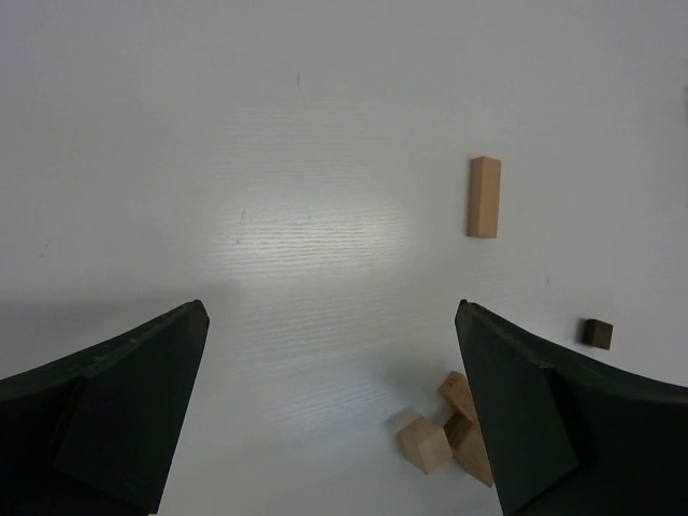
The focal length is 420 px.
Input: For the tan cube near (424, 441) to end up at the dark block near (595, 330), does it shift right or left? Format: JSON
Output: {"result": "right"}
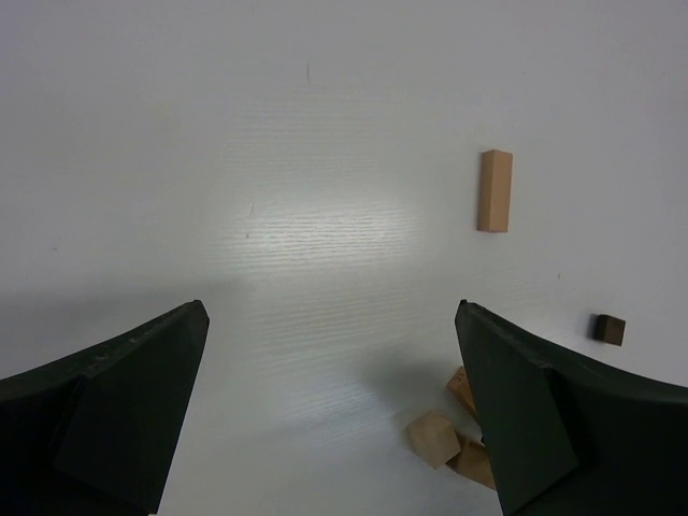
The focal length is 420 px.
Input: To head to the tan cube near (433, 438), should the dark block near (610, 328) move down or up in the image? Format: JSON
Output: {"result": "down"}
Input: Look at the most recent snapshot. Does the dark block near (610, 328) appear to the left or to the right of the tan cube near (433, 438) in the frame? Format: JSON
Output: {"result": "right"}
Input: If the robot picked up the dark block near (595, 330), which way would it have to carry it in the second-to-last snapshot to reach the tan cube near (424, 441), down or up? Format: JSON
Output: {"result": "down"}
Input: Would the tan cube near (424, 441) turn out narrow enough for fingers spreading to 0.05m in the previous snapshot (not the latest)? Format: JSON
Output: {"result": true}
